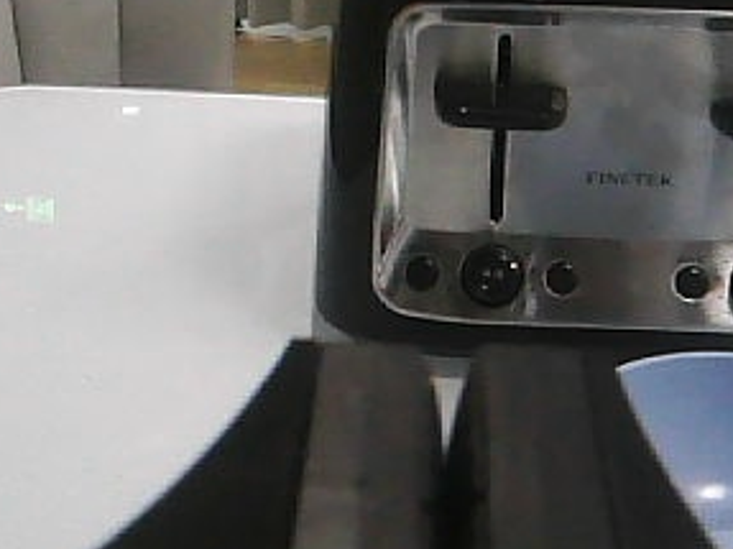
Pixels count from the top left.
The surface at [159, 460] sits 48.6 cm from the camera.
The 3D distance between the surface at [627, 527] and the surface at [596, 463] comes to 0.8 cm.
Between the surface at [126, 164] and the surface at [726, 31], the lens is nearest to the surface at [726, 31].
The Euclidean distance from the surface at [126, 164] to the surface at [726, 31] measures 42.0 cm.
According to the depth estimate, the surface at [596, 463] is 9.7 cm from the camera.
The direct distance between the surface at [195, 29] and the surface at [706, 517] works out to 131.8 cm.
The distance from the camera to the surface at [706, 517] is 44.6 cm.
